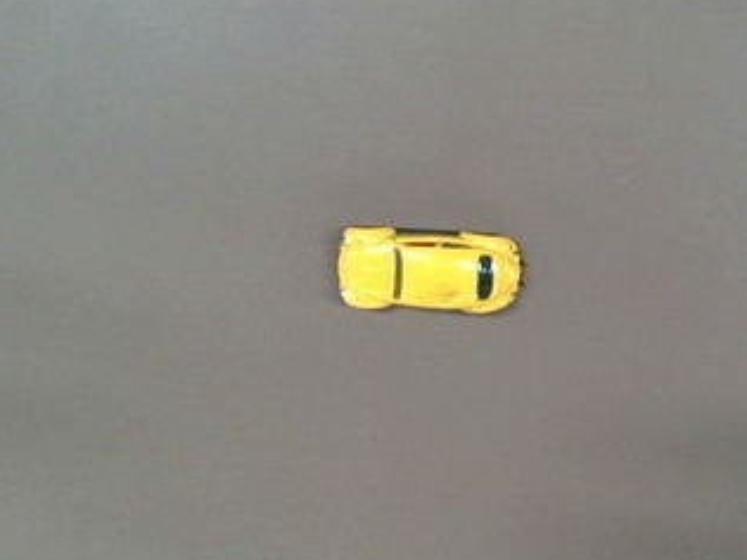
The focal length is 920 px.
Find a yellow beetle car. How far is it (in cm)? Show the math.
Pixel: (449, 271)
Edge pixels: (339, 268), (519, 272)
Apparent size = √((519 - 339)² + (272 - 268)²) = 180 px
True size ≈ 10.4 cm
Depth = focal length × true size / apparent size = 920 × 10.4 / 180 = 53.2 cm
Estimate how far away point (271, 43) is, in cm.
53.8
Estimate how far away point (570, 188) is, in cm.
54.7
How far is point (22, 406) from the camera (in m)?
0.583
